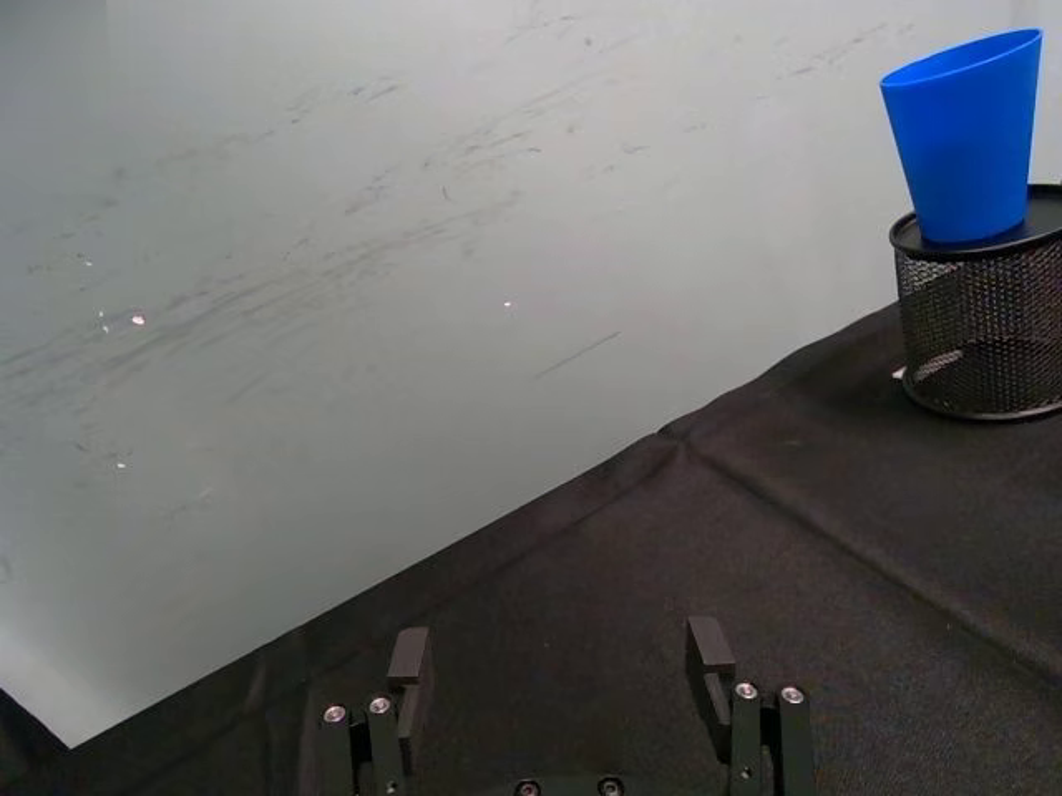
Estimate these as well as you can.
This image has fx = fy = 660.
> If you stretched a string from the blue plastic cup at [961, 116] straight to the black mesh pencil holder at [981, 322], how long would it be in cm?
10.0
